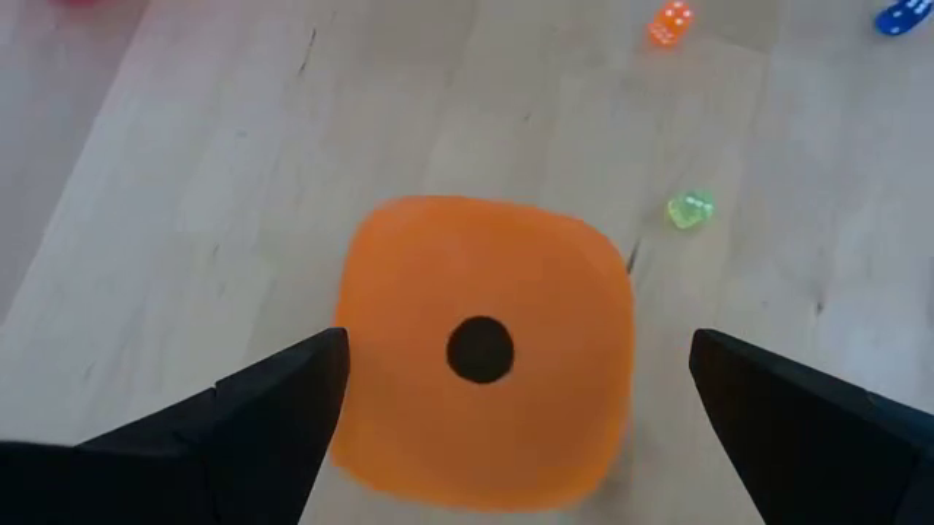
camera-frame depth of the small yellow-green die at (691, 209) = 8.6 inches
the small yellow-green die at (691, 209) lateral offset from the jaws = right 3.6 inches
